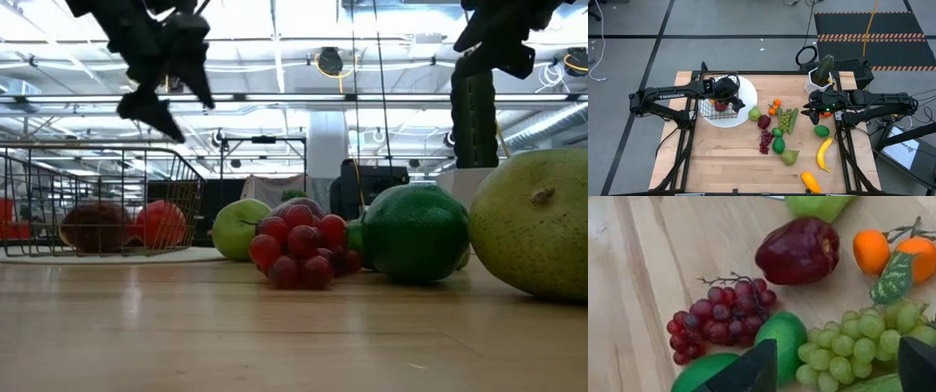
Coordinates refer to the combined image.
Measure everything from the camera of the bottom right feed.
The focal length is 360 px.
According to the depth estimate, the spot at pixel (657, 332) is 44.9 centimetres from the camera.
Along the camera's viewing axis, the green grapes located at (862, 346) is 26.9 centimetres out.
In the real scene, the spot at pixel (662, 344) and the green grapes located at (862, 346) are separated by 25.8 centimetres, point to point.
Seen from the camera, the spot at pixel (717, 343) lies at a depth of 37.7 centimetres.
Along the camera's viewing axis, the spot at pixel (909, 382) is 9.3 centimetres out.
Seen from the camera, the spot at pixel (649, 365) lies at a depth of 43.3 centimetres.
